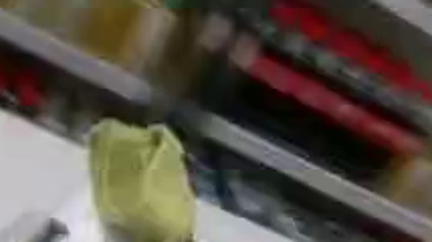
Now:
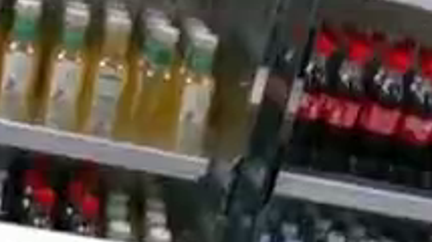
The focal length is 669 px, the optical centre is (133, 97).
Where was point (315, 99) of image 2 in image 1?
[261, 59]
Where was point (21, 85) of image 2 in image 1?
out of view
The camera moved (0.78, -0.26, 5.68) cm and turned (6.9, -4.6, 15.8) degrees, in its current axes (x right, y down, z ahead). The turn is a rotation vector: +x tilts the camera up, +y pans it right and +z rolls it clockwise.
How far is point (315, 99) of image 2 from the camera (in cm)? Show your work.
In image 1: (261, 59)
Lens distortion: small
Corrected for the turn = (261, 59) rotated by (-6.9, 4.6, -15.8) degrees = (312, 97)
Parallax in x = 312 - 315 = -3 px, too small to triangulate
Estimated depth: about 112.3 cm
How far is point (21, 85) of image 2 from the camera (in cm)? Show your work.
In image 1: out of view, so can't triangulate
Estimated depth: about 105.7 cm
